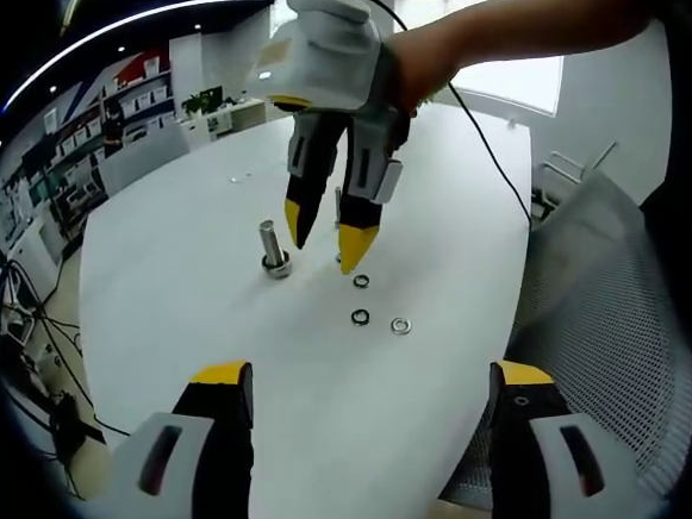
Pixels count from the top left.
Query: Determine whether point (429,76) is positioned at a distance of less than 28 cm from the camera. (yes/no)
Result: yes
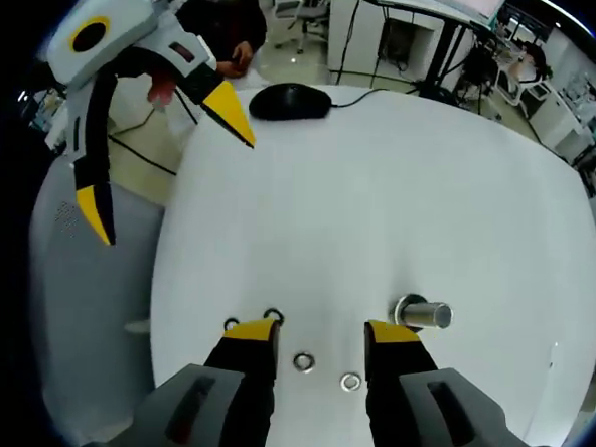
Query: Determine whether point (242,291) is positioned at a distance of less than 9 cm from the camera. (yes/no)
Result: no
